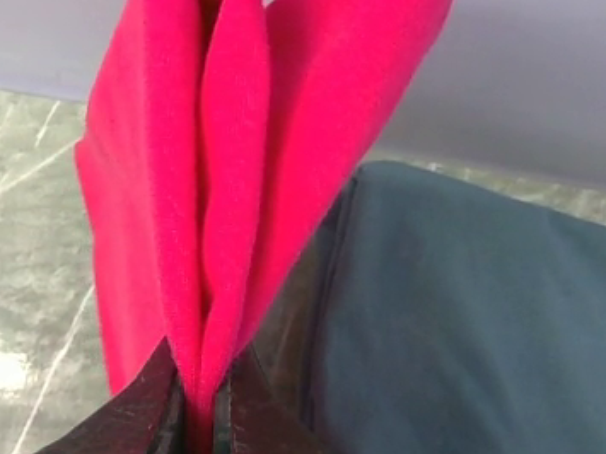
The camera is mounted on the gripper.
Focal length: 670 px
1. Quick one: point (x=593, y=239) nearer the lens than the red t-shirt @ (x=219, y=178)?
no
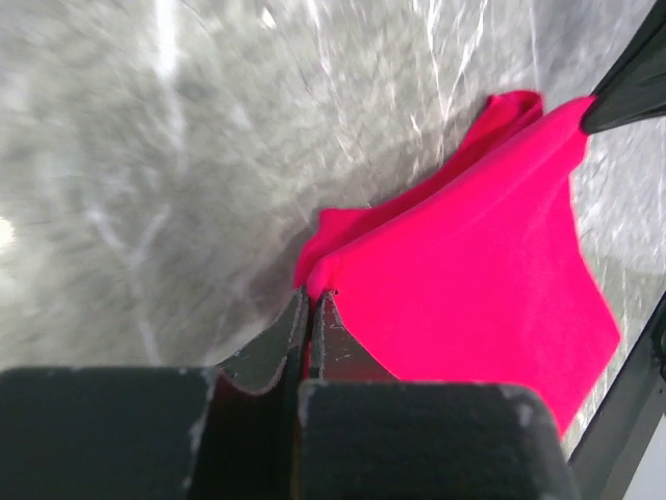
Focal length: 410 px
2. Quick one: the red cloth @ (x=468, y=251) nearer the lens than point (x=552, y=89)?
yes
